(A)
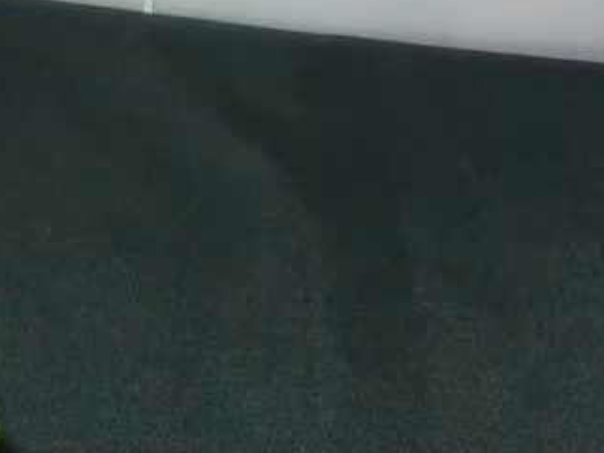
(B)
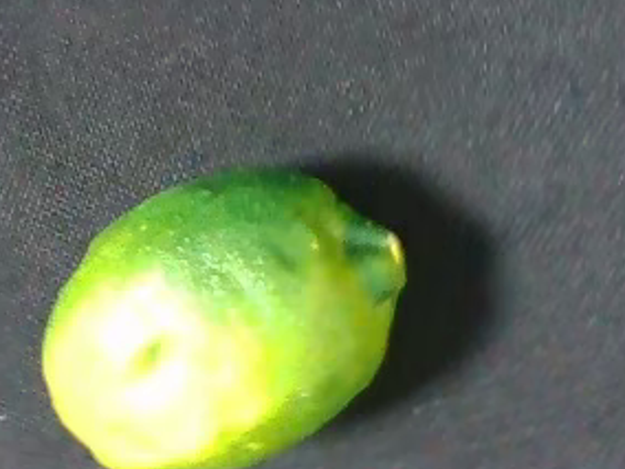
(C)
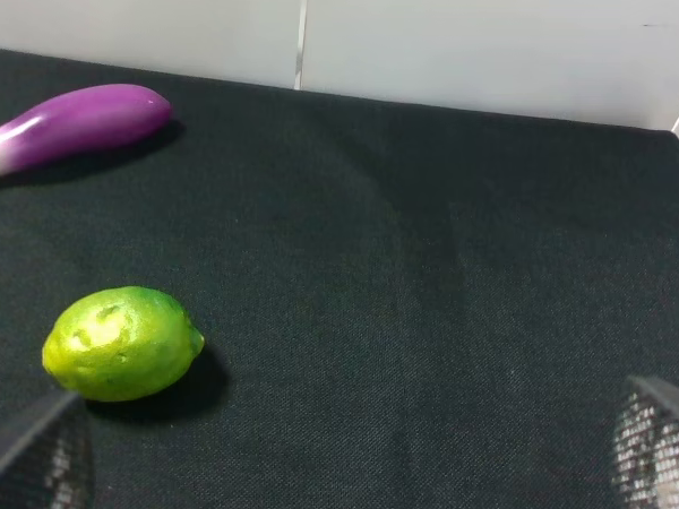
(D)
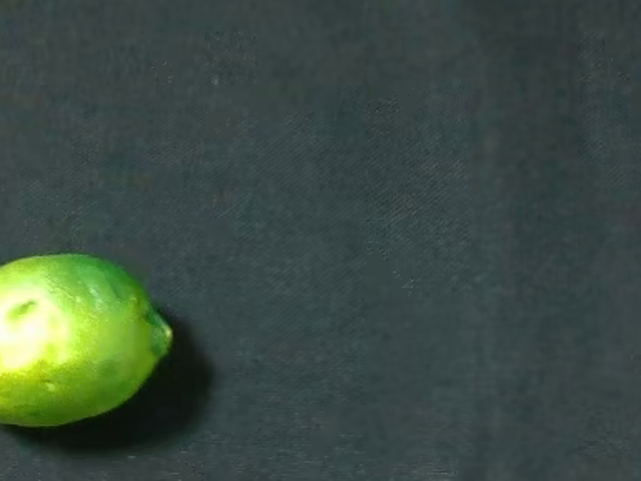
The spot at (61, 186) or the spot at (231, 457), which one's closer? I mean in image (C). The spot at (231, 457).
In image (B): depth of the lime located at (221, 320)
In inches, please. 10.7 inches.
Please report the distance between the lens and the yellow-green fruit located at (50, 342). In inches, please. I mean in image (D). 13.9 inches.
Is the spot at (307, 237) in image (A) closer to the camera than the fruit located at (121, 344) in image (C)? No.
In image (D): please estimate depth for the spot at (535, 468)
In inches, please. 16.0 inches.
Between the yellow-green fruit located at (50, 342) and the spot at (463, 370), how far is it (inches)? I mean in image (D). 6.7 inches.
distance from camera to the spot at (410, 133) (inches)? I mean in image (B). 12.5 inches.
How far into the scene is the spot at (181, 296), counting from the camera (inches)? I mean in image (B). 10.8 inches.
